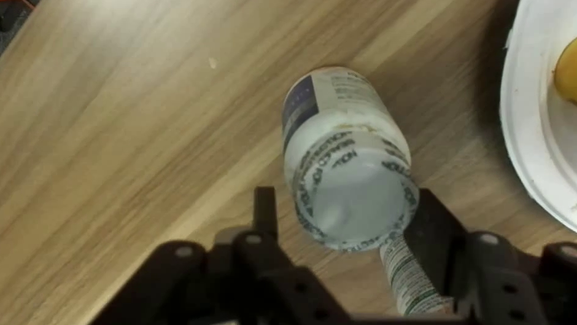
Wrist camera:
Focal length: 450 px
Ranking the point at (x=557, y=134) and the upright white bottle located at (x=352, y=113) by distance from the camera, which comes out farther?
Of the two, the point at (x=557, y=134) and the upright white bottle located at (x=352, y=113), the farther is the point at (x=557, y=134).
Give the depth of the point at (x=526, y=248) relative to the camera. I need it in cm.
The point at (x=526, y=248) is at a depth of 26.1 cm.
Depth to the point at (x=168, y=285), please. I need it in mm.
The point at (x=168, y=285) is at a depth of 101 mm.
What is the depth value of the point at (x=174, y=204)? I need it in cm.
The point at (x=174, y=204) sits 24.3 cm from the camera.
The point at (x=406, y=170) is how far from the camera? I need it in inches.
Relative to the camera, the point at (x=406, y=170) sits at a depth of 5.6 in.
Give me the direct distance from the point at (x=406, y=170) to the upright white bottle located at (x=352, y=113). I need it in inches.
Between the point at (x=406, y=170) and the upright white bottle located at (x=352, y=113), the distance is 1.1 in.
